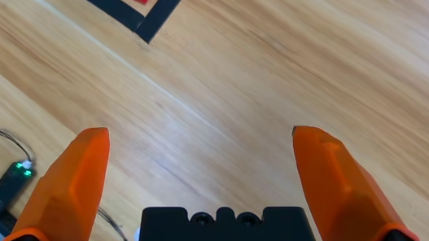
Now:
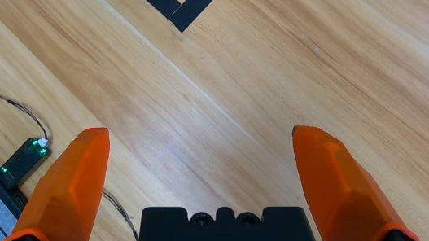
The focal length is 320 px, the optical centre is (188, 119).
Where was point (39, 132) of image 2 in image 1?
[22, 155]
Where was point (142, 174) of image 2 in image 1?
[126, 184]
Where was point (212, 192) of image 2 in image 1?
[196, 194]
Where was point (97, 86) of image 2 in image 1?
[73, 104]
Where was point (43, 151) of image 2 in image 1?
[28, 173]
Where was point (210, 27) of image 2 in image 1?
[174, 35]
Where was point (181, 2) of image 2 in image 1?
[145, 15]
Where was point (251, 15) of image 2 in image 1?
[212, 20]
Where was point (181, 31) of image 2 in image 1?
[148, 42]
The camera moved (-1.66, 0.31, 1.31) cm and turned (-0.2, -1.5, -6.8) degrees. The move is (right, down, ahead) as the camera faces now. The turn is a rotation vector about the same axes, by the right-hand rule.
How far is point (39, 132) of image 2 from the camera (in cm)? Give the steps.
In image 1: (22, 155)
Lens distortion: small
With the camera's turn undone = (22, 155) rotated by (0.2, 1.5, 6.8) degrees = (30, 134)
Disparity in x = 30 - 39 = -9 px, too small to triangulate
Depth ~ 32.7 cm
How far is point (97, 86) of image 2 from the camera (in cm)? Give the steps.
In image 1: (73, 104)
Lens distortion: small
With the camera's turn undone = (73, 104) rotated by (0.2, 1.5, 6.8) degrees = (85, 90)
Disparity in x = 85 - 97 = -12 px
Pixels from centre = 85 - 188 = -103 px
Depth = (focal length * move right - pixels from centre * move ahead) / disparity = (320 * (-1.66) - (-103) * 1.31) / (-12) = (-531.2 - (-134.93)) / (-12) = -396.27 / (-12) = 33.0 cm
